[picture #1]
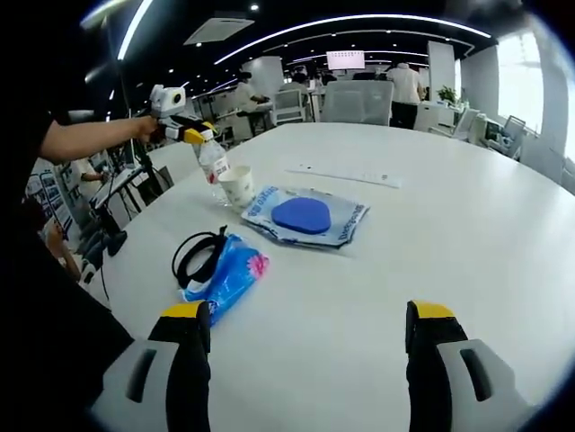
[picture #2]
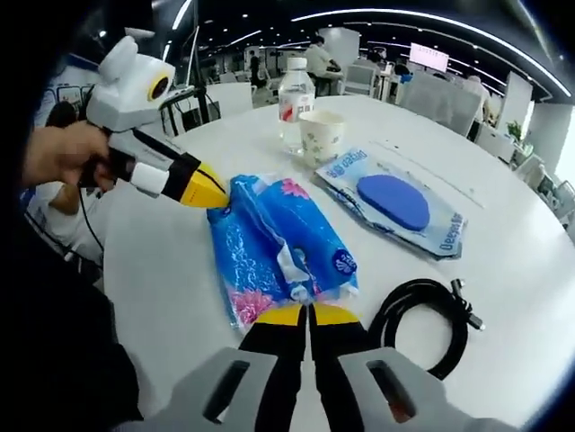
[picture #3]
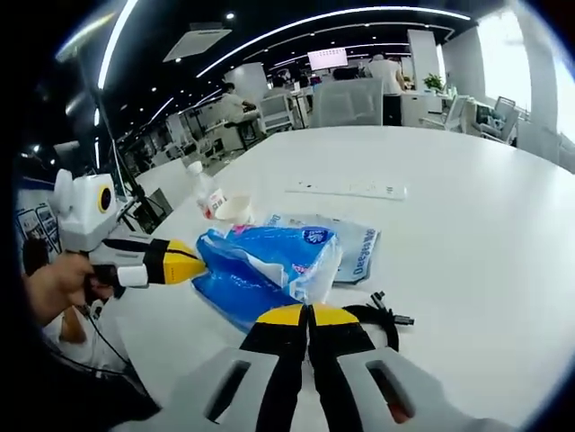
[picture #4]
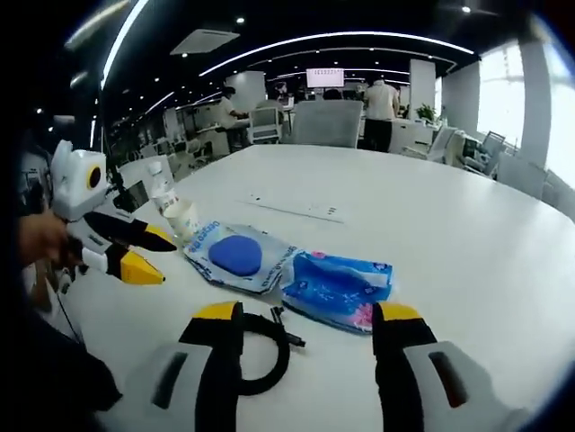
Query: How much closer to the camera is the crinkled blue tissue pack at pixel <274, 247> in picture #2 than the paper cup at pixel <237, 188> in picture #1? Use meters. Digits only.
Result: 0.190
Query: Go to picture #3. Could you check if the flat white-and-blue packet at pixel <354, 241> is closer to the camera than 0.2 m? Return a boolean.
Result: False
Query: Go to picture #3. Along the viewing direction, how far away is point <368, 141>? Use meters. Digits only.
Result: 0.655
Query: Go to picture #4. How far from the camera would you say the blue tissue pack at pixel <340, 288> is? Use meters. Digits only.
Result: 0.233
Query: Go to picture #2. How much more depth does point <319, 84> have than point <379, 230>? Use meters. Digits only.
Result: 2.718
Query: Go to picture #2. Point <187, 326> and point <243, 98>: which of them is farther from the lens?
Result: point <243, 98>
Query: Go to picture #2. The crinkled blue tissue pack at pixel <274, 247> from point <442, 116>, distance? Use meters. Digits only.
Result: 1.064
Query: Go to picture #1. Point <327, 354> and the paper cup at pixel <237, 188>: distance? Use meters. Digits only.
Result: 0.311
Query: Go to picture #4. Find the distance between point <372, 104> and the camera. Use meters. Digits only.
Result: 2.181
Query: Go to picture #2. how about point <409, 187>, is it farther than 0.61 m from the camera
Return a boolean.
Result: False
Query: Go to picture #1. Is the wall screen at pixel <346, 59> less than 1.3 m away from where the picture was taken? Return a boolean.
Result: False
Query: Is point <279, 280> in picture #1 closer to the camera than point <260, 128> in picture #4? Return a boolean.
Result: True
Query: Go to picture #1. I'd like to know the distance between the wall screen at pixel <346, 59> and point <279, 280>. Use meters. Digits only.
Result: 3.263
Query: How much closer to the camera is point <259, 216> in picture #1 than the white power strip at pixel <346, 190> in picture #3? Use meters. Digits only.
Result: 0.083
